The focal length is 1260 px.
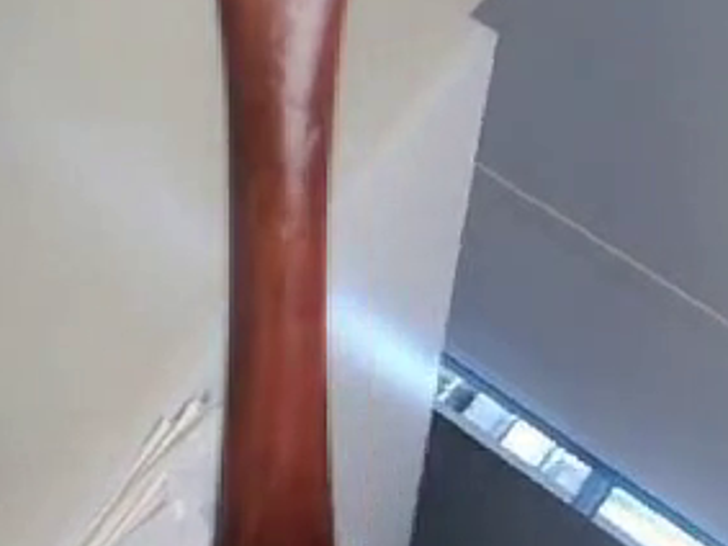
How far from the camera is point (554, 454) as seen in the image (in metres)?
2.130

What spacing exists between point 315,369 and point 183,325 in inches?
15.50

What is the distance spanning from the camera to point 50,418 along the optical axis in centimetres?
43.3

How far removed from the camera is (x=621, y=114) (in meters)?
1.275

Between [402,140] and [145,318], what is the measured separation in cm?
18.7

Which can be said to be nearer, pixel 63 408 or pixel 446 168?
pixel 63 408

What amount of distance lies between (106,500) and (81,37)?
25.4 centimetres

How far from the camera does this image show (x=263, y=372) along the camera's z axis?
10.1 cm

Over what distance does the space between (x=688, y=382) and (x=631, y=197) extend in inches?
14.71

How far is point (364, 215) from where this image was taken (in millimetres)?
607

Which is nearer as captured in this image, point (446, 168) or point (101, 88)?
point (101, 88)

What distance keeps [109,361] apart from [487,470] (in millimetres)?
1830

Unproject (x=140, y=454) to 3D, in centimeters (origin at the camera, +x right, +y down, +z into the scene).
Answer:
(-9.3, 7.6, 52.1)

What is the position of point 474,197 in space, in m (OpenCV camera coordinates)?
(0.138, -0.095, 1.612)

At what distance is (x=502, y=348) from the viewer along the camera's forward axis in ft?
6.374

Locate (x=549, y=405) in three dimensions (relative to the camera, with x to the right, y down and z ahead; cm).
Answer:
(29.0, 20.9, 200.7)

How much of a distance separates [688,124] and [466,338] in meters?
0.826

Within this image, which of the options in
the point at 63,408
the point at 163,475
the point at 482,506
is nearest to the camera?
the point at 63,408

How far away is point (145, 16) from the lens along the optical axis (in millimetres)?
344

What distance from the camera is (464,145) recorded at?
69.0 cm

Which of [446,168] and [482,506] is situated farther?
[482,506]

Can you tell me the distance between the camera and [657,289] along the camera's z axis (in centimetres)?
152.0

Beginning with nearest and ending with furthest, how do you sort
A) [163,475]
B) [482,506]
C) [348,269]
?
1. [163,475]
2. [348,269]
3. [482,506]
